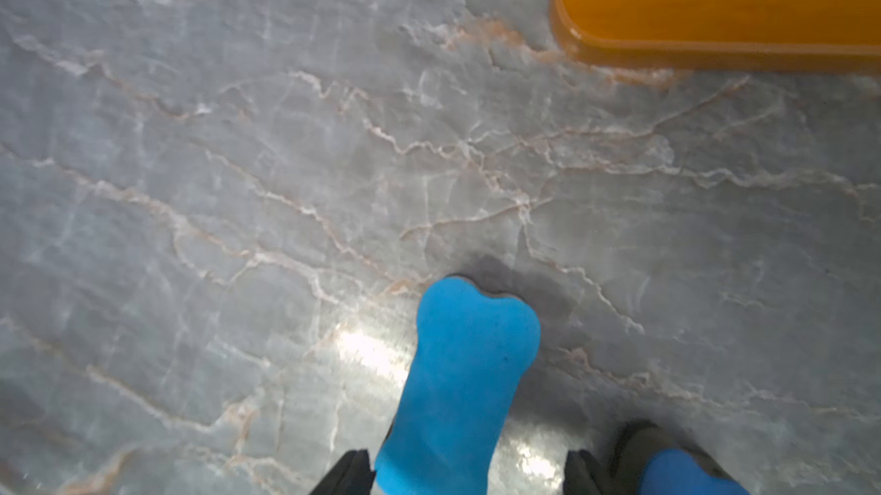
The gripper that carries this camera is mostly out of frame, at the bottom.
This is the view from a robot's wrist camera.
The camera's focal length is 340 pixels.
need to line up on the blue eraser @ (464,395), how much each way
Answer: Needs 0.0cm left and 1.4cm up to point at the blue eraser @ (464,395).
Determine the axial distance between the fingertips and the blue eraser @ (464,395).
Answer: I'd say 1.4cm.
